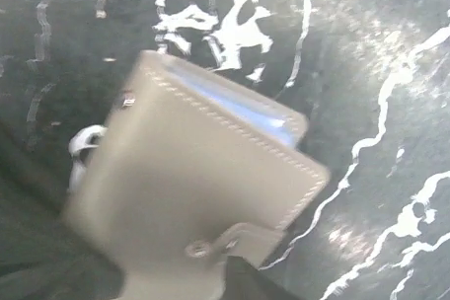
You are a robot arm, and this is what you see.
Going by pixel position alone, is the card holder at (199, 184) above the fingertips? yes
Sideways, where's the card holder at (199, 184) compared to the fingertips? right 15 mm
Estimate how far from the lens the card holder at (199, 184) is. about 154 mm
